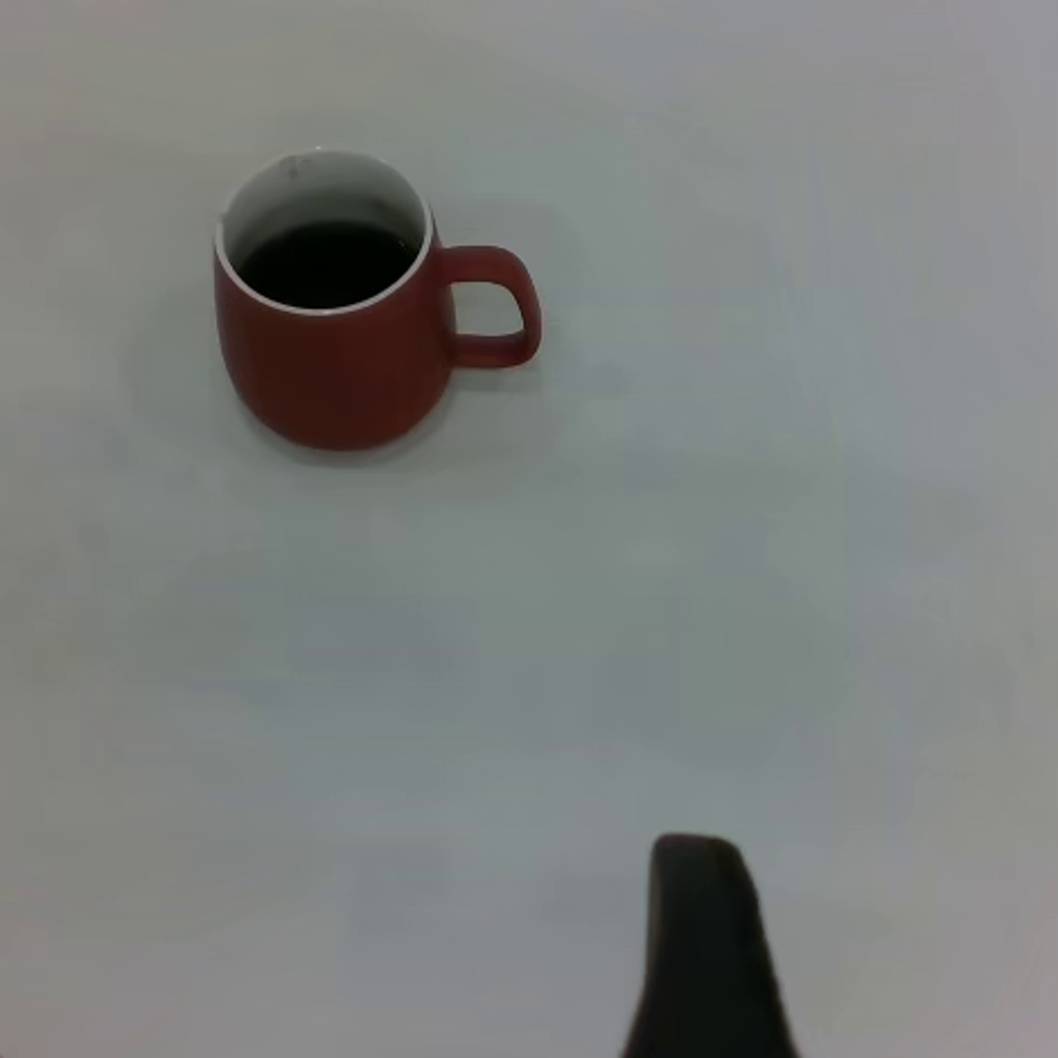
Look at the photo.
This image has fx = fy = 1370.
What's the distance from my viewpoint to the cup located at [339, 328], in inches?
About 19.1 in
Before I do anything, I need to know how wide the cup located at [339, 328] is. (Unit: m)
About 0.099 m
